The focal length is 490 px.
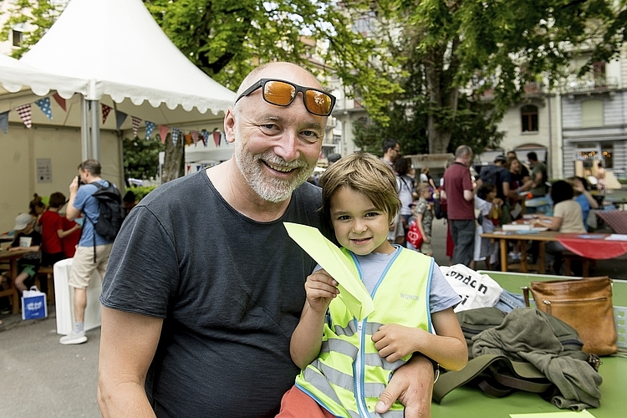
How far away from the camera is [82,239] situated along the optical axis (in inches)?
223

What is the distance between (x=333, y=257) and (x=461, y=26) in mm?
6817

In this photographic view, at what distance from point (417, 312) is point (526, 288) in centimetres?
219

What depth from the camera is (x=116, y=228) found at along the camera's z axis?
18.7 ft

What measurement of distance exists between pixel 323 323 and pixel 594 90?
150 feet

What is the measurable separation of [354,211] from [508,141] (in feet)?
148

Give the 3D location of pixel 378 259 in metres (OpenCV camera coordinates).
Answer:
(0.21, 0.17, 1.63)

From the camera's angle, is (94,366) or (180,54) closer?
(94,366)

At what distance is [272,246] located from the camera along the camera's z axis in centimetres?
151

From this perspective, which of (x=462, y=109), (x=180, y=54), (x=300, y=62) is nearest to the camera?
(x=180, y=54)

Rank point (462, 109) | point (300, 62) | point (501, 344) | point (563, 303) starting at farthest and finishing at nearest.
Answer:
1. point (462, 109)
2. point (300, 62)
3. point (563, 303)
4. point (501, 344)

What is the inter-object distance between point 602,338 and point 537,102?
43695 mm

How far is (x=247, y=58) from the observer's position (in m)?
11.1

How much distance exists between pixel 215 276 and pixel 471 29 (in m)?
6.77

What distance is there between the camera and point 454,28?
761 cm

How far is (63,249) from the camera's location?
24.2ft

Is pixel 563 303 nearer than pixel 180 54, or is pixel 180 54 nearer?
pixel 563 303

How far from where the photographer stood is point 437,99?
71.2 ft

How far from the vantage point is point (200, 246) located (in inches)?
55.1

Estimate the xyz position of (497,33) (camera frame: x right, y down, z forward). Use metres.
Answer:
(2.66, -2.54, 7.17)

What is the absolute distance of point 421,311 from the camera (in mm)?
1479

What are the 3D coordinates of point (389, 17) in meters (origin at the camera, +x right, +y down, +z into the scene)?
(1.90, -4.76, 12.27)

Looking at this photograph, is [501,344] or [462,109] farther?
[462,109]
